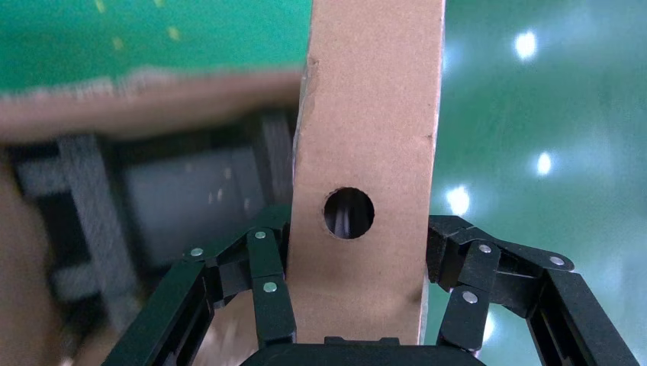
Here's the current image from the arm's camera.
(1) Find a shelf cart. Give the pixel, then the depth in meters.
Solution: not in frame
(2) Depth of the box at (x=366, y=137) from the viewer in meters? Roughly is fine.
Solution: 0.12 m
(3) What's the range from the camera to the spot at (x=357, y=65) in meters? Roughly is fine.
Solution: 0.12 m
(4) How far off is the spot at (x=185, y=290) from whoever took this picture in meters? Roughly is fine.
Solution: 0.09 m
